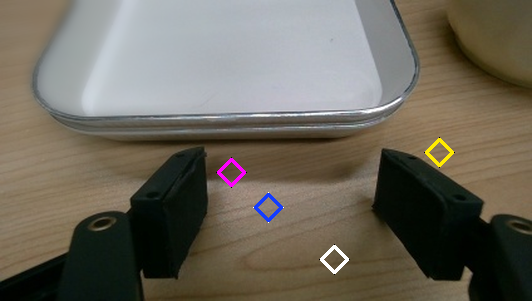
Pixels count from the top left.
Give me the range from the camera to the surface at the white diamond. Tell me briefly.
Roughly 9.5 cm.
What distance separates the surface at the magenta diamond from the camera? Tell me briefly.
About 11.2 cm from the camera.
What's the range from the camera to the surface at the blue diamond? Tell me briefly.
Roughly 10.4 cm.
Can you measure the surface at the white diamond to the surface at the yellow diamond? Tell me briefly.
Around 6.8 cm.
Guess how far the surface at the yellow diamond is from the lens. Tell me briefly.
11.7 cm or so.
